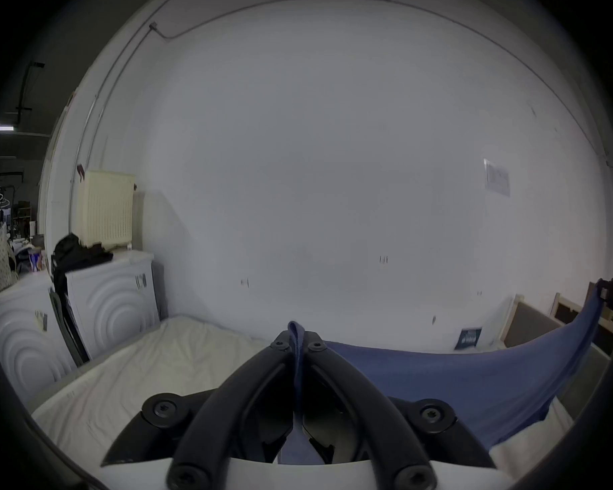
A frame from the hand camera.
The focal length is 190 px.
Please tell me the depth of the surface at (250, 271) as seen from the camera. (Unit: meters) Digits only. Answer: 0.902
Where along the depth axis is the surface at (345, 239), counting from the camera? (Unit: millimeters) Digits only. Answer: 814
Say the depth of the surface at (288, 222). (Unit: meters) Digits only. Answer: 0.847
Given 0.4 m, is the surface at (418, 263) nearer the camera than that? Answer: No
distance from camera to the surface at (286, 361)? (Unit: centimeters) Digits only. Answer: 7.6
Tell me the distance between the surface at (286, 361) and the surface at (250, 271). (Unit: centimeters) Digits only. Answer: 87.1
